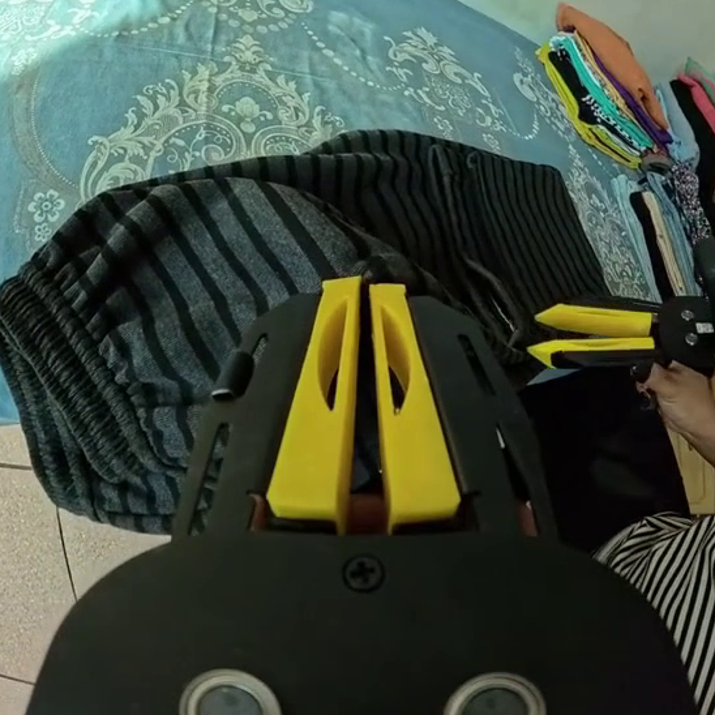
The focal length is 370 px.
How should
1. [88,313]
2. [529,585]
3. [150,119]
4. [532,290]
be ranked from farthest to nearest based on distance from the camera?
[532,290] → [150,119] → [88,313] → [529,585]

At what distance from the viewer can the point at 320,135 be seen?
1.492 ft

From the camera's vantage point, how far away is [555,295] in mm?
572

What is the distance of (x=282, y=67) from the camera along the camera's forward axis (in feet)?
1.466

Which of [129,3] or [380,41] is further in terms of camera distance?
[380,41]

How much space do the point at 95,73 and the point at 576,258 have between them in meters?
0.874

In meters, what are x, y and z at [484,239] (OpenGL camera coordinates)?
(0.192, 0.172, -0.511)

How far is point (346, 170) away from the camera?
0.400 m

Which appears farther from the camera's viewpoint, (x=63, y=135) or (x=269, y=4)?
(x=269, y=4)

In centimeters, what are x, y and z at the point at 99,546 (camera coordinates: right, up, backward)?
(-24.9, -19.5, -28.9)

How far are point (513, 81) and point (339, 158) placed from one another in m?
0.731

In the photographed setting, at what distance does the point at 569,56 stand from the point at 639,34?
1.531 ft

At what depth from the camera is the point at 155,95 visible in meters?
0.356

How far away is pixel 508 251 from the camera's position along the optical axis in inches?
21.04

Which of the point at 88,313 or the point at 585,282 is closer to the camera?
the point at 88,313

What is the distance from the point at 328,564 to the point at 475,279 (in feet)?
1.562

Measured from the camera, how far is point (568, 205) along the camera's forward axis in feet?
2.185

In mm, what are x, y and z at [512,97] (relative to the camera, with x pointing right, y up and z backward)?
(388, 629, -709)

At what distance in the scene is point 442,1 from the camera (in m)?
0.692

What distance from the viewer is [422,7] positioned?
0.642 meters

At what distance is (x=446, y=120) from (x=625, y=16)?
3.561 feet

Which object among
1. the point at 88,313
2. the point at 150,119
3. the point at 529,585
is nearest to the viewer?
the point at 529,585

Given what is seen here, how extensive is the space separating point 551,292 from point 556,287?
0.079 ft
